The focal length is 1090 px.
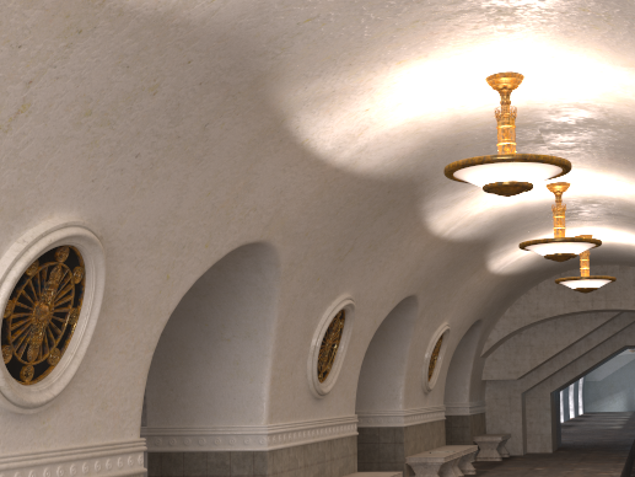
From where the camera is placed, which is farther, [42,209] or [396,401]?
[396,401]

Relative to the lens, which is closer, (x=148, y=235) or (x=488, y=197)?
(x=148, y=235)

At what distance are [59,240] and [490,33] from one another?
10.7ft

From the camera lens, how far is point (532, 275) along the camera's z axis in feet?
69.3

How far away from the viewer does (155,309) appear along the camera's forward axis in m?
8.23

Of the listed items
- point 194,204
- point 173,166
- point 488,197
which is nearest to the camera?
point 173,166

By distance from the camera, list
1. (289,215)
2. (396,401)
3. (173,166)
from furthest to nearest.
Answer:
(396,401) → (289,215) → (173,166)

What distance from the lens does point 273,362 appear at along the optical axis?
10891 millimetres

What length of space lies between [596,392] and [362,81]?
53.1 m

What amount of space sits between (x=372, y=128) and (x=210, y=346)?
3102 millimetres

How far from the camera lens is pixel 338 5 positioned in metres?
6.75

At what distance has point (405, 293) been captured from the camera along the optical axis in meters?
14.7

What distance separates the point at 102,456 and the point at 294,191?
284 centimetres

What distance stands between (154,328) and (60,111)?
2.62 m

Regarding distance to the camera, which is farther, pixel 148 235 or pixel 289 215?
pixel 289 215

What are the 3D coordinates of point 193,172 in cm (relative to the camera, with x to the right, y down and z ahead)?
(-85, -45, 771)

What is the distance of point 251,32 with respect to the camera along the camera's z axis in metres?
6.66

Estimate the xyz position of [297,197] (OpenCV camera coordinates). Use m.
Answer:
(-0.16, -0.35, 9.48)

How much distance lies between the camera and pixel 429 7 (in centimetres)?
707

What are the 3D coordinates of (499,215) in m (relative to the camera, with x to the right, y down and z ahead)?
(2.44, -0.31, 14.54)

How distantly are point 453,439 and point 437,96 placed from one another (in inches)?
564

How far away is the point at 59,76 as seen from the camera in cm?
585

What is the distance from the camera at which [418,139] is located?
9964 millimetres
